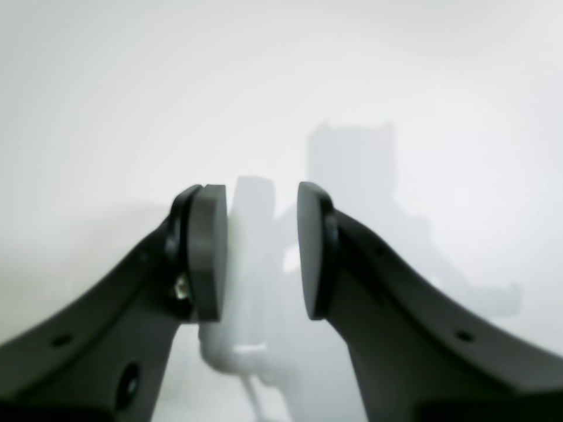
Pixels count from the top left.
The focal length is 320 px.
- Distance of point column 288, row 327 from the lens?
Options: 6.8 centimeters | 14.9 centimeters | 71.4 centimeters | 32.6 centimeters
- 14.9 centimeters
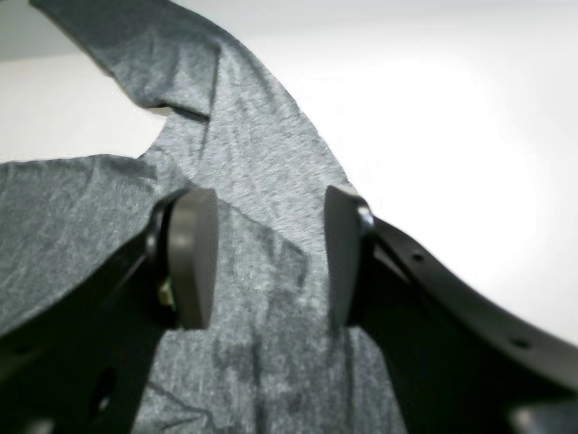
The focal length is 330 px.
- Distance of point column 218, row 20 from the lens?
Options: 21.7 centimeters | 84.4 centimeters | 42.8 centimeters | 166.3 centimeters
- 42.8 centimeters
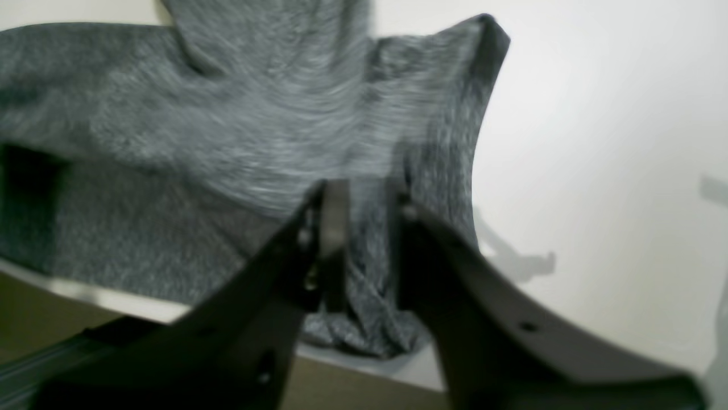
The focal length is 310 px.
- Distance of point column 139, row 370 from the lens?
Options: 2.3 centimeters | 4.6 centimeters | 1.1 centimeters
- 4.6 centimeters
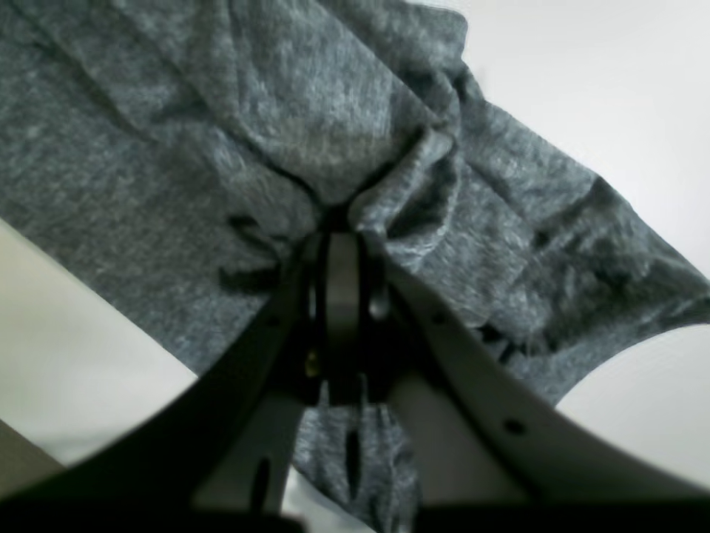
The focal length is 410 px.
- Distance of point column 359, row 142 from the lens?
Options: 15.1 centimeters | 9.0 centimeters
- 15.1 centimeters
